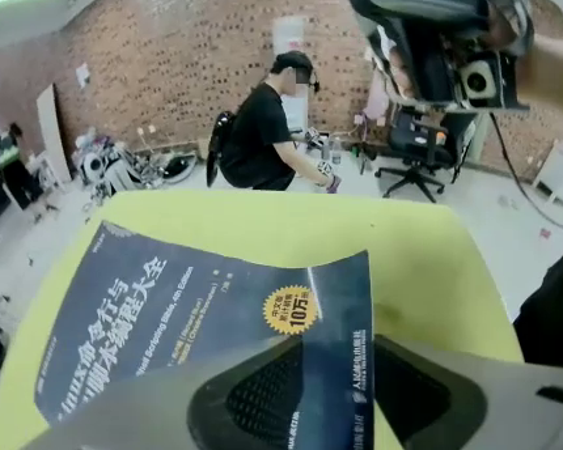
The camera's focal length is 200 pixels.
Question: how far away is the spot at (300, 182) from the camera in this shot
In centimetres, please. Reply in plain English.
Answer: As far as I can tell, the spot at (300, 182) is 176 cm from the camera.

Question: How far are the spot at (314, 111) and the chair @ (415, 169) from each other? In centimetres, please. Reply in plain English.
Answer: The vector from the spot at (314, 111) to the chair @ (415, 169) has a length of 127 cm.

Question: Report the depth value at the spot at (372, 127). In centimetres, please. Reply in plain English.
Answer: As far as I can tell, the spot at (372, 127) is 193 cm from the camera.

